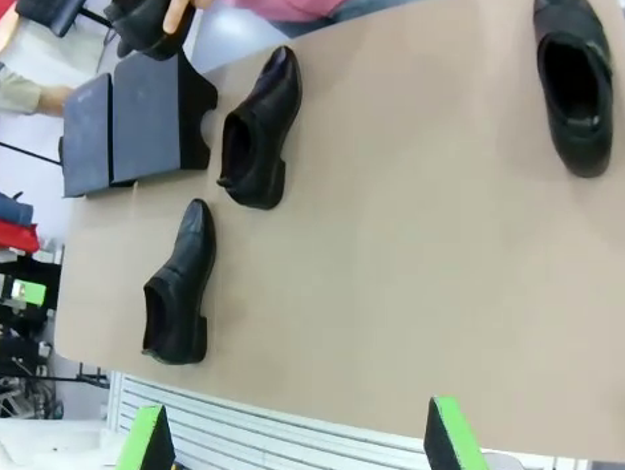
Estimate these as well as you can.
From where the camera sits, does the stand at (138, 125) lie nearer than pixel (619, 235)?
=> No.
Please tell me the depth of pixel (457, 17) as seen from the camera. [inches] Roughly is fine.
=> 24 inches.
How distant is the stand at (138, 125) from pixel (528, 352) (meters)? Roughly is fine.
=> 0.75 meters.
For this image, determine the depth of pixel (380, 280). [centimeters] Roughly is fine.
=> 60 centimeters.
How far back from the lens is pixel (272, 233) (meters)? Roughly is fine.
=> 0.72 meters.
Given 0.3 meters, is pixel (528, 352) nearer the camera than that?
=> No.
